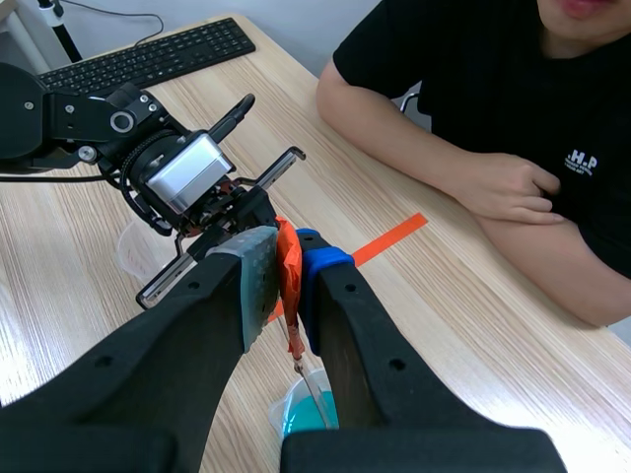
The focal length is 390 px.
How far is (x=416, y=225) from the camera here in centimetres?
54.0

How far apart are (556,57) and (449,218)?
0.228 metres

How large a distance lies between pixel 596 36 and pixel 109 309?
0.607 meters

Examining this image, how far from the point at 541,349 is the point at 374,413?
0.472m

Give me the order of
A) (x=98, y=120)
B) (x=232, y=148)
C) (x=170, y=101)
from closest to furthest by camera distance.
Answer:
(x=98, y=120), (x=232, y=148), (x=170, y=101)

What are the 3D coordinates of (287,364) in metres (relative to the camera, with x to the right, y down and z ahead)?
(-0.038, 0.146, 0.436)

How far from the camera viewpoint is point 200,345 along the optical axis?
3.28 inches

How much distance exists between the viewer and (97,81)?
0.690 m

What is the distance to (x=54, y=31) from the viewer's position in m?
0.747

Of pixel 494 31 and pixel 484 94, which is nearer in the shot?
pixel 494 31

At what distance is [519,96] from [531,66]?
37 mm

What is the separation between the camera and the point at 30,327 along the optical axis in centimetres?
45.6

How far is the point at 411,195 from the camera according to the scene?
56.9 cm

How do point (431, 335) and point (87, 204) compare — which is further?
point (87, 204)

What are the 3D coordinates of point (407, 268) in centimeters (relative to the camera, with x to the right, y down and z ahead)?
(11.3, 4.4, 50.5)

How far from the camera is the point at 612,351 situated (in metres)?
0.445

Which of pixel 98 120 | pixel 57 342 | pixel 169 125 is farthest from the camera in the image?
pixel 57 342

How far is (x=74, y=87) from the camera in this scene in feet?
2.232

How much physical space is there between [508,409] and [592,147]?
0.995ft

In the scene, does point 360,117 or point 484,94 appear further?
point 360,117

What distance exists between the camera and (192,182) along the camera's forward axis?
22.0cm

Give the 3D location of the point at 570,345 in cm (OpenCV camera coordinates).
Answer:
(29.3, 13.0, 44.9)
